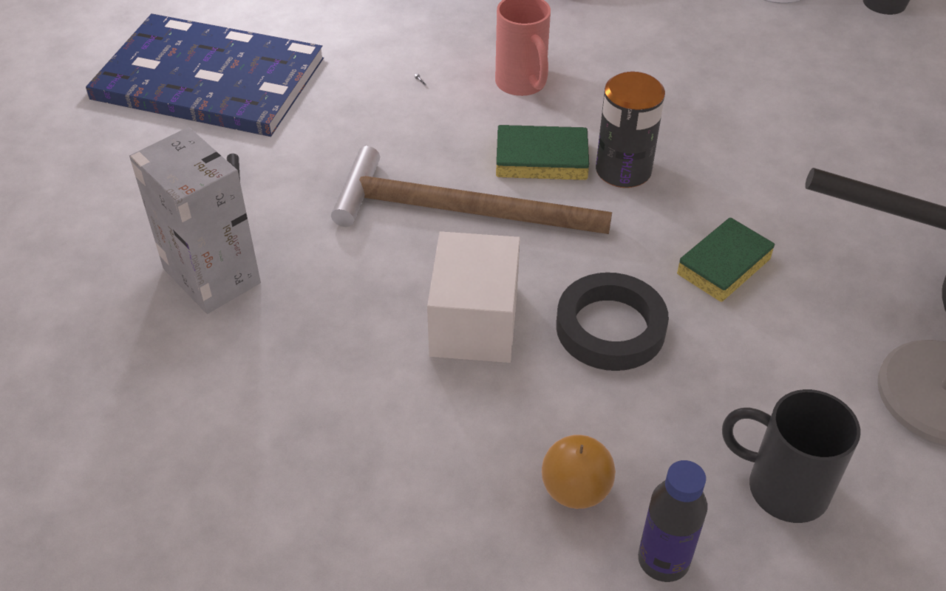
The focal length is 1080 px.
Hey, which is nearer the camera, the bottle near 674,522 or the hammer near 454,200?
the bottle
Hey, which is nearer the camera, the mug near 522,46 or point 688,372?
point 688,372
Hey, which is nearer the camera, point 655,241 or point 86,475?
point 86,475
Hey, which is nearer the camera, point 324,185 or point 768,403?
point 768,403
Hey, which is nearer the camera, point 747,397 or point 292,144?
point 747,397
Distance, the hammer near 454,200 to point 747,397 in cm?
38.6 centimeters
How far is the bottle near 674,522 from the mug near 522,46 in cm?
67.7 centimeters
